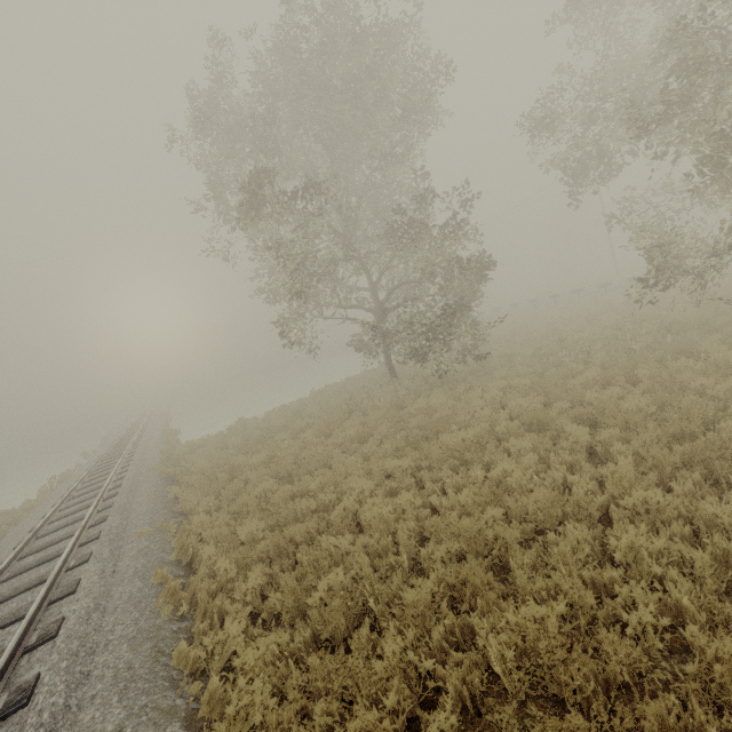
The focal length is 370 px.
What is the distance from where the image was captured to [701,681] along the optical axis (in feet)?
10.6

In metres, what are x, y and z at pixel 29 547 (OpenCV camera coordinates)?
(-9.58, 5.16, 10.41)

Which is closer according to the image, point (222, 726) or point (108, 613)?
point (222, 726)

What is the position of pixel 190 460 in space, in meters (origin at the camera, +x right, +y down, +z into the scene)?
(-7.51, 4.04, 15.66)

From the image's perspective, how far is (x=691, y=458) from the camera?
18.8ft

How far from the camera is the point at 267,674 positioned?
4023mm

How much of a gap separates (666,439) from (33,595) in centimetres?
1247

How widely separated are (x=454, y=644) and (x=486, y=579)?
2.63ft

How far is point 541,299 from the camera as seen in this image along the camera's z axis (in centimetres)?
3238

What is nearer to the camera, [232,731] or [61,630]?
[232,731]

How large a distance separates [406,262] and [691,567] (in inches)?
529

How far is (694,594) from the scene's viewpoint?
3682 mm

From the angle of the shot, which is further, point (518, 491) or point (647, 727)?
point (518, 491)

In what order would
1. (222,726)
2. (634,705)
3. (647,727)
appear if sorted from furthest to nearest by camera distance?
(222,726)
(634,705)
(647,727)

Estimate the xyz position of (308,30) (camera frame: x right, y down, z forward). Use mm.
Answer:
(-2061, -11981, 13062)

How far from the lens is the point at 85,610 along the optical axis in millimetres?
6250

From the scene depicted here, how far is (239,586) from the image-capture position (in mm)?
6020

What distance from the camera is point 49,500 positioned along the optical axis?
16.5 meters

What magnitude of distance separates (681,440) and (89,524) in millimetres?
14446

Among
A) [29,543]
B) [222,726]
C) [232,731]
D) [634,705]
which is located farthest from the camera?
[29,543]
